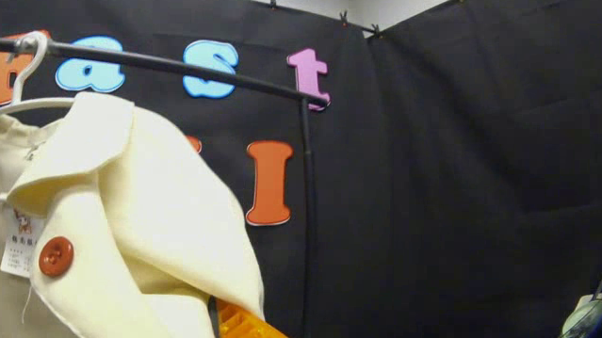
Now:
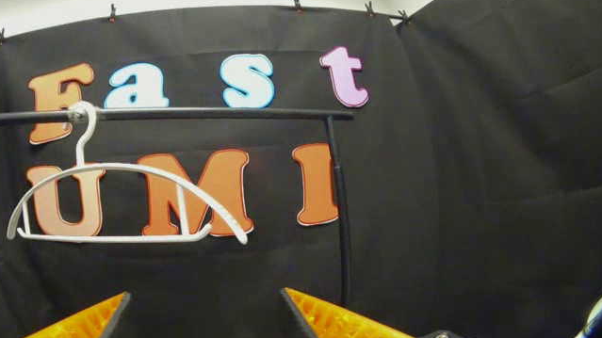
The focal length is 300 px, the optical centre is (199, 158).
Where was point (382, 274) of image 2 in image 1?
[328, 281]
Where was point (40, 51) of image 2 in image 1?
[2, 14]
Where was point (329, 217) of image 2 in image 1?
[279, 219]
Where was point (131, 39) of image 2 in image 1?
[97, 12]
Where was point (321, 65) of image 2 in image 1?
[288, 63]
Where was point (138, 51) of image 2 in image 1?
[103, 24]
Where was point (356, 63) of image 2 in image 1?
[323, 67]
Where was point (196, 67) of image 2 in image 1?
[159, 47]
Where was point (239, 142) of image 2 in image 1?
[194, 130]
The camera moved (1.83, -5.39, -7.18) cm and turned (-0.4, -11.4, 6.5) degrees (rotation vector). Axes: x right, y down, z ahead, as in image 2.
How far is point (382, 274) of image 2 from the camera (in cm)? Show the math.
Match in image 1: (328, 281)
Lens distortion: too large to triangulate
Estimated depth ≈ 89.3 cm
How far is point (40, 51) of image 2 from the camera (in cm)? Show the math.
Match in image 1: (2, 14)
Lens distortion: too large to triangulate
Estimated depth ≈ 106.6 cm
